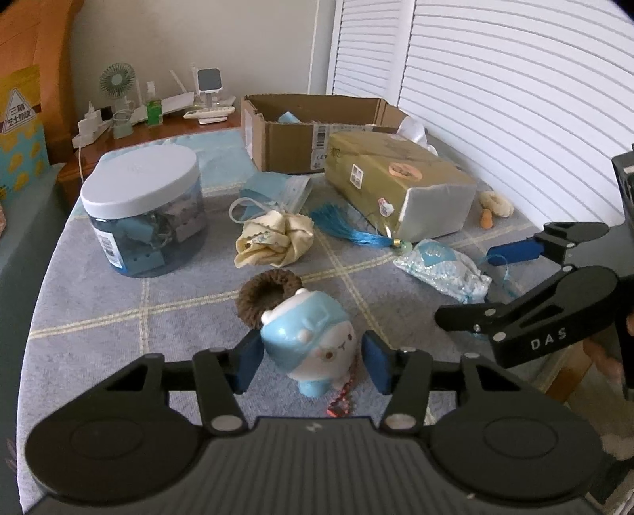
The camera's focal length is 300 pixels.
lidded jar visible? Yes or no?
Yes.
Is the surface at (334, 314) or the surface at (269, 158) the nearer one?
The surface at (334, 314).
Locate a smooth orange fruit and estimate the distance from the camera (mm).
Not in view.
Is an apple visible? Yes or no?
No.
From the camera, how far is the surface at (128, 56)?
609 mm.
